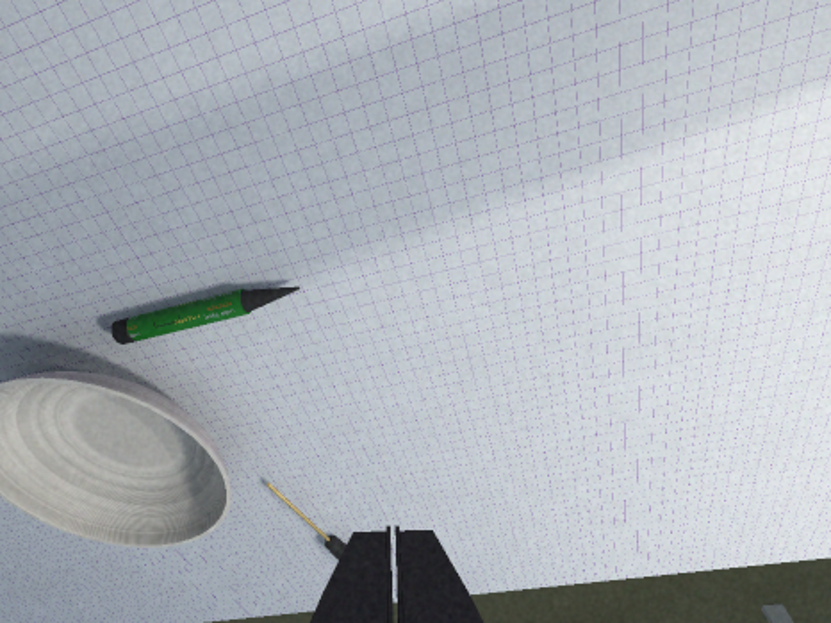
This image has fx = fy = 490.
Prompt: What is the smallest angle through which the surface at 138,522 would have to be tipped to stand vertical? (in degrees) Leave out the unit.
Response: 36

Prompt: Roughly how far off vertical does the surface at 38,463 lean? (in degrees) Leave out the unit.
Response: 46

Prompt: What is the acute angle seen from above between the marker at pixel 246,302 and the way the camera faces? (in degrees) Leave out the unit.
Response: 77

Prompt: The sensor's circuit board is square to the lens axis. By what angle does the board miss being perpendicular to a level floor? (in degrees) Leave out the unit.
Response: 57

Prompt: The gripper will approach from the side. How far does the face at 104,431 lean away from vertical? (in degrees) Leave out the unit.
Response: 90

